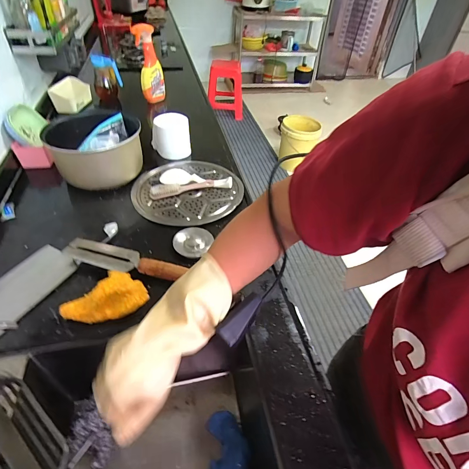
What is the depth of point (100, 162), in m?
0.72
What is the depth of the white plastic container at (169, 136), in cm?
88.6
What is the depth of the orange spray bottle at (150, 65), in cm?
113.8
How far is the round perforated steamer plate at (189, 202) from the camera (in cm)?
77.7
